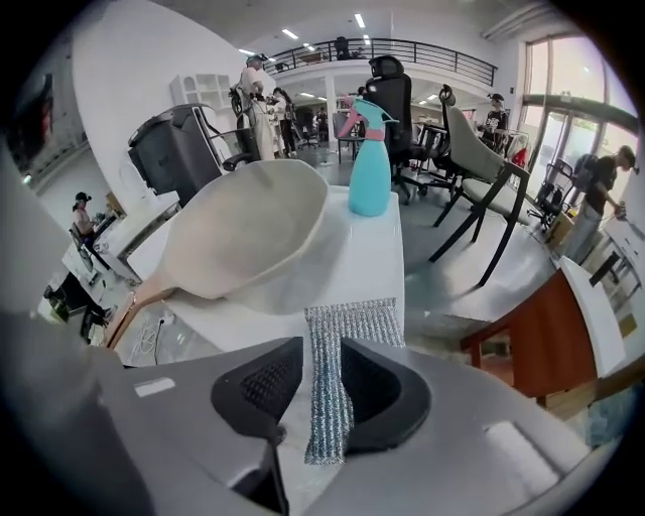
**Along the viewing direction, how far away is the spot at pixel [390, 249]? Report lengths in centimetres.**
The spot at pixel [390, 249] sits about 23.2 cm away.

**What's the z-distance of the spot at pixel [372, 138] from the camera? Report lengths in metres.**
Close to 0.209 m.

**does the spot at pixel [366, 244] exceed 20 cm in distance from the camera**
yes

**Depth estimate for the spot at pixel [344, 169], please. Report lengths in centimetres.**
The spot at pixel [344, 169] sits about 205.0 cm away.

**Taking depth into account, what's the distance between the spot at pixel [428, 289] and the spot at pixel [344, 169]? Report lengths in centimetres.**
It's about 205.2 cm.

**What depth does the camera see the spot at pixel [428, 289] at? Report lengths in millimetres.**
711 mm.

